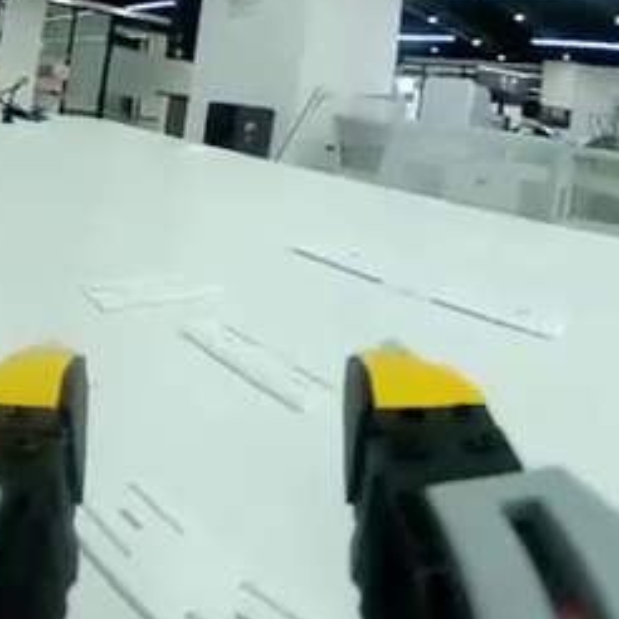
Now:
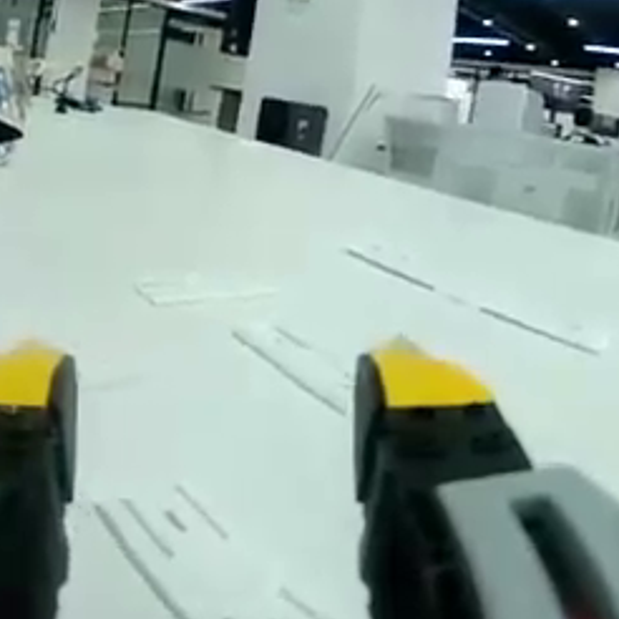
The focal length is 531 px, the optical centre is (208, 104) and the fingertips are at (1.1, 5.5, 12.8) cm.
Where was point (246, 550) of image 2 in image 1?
[205, 545]
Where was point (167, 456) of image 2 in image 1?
[121, 456]
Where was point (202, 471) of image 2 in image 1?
[157, 469]
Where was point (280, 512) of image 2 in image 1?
[237, 506]
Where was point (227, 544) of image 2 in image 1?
[185, 540]
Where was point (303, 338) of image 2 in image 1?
[253, 336]
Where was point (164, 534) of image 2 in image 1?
[120, 532]
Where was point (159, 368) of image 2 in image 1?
[110, 370]
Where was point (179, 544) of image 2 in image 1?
[136, 542]
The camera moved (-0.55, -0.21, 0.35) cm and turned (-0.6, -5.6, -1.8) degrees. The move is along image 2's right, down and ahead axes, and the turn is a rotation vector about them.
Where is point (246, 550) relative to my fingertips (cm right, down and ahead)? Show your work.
Match in image 1: (205, 545)
Lens distortion: too large to triangulate
Estimated depth ≈ 13.6 cm
Right of the camera ≈ 1.3 cm
Down from the camera ≈ 15.5 cm
Offset = (right, down, depth) − fingertips = (1.3, 15.5, 13.6) − (1.1, 5.5, 12.8) = (0.2, 10.0, 0.8) cm
If I closed now, would that point be between the fingertips? no
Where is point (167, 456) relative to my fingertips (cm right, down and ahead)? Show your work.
Match in image 1: (121, 456)
Lens distortion: too large to triangulate
Estimated depth ≈ 18.7 cm
Right of the camera ≈ -1.7 cm
Down from the camera ≈ 14.8 cm
Offset = (right, down, depth) − fingertips = (-1.7, 14.8, 18.7) − (1.1, 5.5, 12.8) = (-2.8, 9.3, 5.9) cm
If I closed now, would that point be between the fingertips? no
